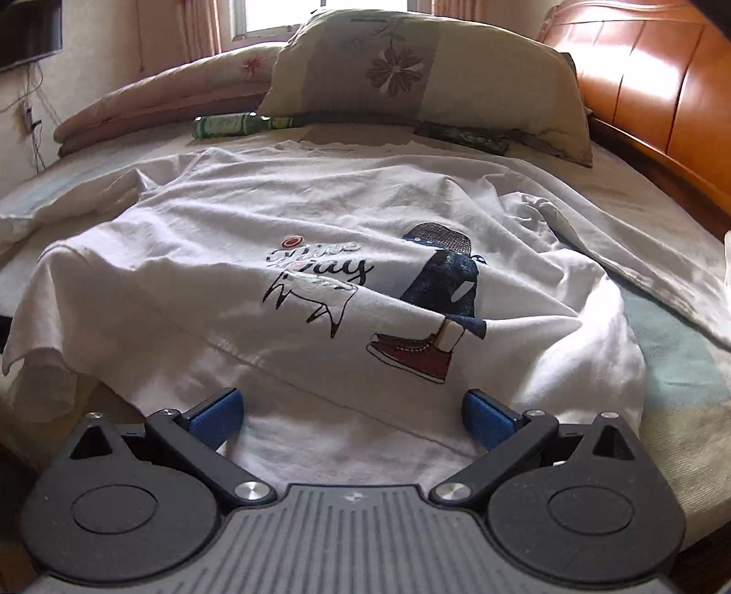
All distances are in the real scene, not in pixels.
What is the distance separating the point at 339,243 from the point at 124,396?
0.543 feet

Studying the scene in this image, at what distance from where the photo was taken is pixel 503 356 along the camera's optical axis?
152 mm

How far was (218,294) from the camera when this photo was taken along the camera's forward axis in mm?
170

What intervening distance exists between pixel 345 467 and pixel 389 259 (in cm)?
12.1

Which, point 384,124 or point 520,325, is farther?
point 384,124

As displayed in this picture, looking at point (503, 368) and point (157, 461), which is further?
point (503, 368)

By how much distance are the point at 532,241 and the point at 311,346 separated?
0.655ft

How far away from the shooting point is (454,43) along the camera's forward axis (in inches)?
18.65

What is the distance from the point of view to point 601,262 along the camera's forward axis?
220mm

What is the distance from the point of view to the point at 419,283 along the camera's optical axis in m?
0.193

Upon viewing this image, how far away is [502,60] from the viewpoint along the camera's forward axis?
0.460m

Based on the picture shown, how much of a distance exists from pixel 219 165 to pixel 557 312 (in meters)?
0.419

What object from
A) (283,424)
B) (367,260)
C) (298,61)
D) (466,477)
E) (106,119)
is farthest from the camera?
(106,119)

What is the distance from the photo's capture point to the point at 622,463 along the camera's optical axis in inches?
2.04

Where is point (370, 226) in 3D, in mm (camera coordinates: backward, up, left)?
(-263, 69, -13)

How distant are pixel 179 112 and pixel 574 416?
3.846 feet

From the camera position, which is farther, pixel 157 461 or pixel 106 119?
pixel 106 119

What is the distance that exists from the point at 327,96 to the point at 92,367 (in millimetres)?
619

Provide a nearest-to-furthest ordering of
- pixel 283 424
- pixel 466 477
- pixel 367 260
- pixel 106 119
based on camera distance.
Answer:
pixel 466 477 < pixel 283 424 < pixel 367 260 < pixel 106 119

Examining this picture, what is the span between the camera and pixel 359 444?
134 millimetres

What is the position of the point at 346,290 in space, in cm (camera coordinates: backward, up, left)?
(-16.5, 1.1, 0.4)

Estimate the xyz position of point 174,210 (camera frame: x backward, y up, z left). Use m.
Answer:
(-0.310, 0.108, 0.188)

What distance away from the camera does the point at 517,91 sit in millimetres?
465
